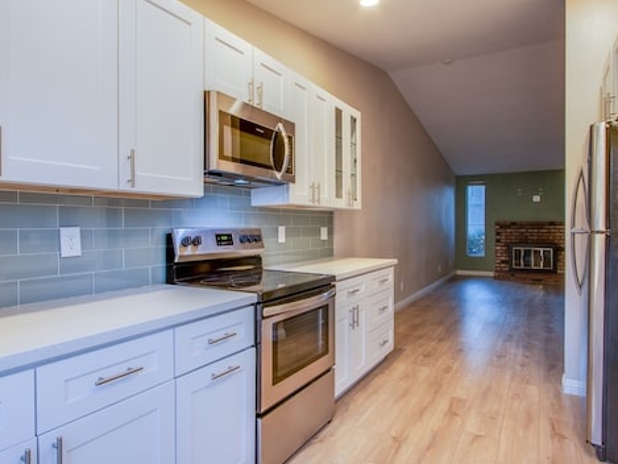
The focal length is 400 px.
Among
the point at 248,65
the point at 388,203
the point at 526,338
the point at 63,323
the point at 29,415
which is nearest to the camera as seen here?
the point at 29,415

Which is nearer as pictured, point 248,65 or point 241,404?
point 241,404

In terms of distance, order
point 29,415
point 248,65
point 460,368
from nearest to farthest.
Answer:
point 29,415, point 248,65, point 460,368

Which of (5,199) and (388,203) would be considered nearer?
(5,199)

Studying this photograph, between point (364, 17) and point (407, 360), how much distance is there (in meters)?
2.99

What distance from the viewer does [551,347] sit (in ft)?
12.7

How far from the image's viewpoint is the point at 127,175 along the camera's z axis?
1647 millimetres

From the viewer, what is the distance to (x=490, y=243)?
917 centimetres

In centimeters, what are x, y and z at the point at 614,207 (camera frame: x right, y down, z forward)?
(146, -12, 189)

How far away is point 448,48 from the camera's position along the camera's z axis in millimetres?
4106

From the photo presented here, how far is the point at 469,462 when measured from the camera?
81.4 inches

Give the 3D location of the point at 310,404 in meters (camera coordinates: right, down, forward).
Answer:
(0.01, 0.94, 2.22)

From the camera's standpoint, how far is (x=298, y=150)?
2747 mm

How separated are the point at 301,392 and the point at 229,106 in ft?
5.05

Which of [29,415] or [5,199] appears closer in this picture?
[29,415]

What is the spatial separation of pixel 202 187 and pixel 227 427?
3.55 ft

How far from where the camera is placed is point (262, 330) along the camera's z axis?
1.85 meters

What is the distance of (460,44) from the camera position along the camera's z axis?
400 centimetres

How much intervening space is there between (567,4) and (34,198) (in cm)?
355

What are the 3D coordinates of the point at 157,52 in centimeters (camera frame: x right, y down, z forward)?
(-66, -78, 175)

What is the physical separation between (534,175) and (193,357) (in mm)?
9099

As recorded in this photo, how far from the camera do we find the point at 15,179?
1292 millimetres

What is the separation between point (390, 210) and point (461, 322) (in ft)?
5.45
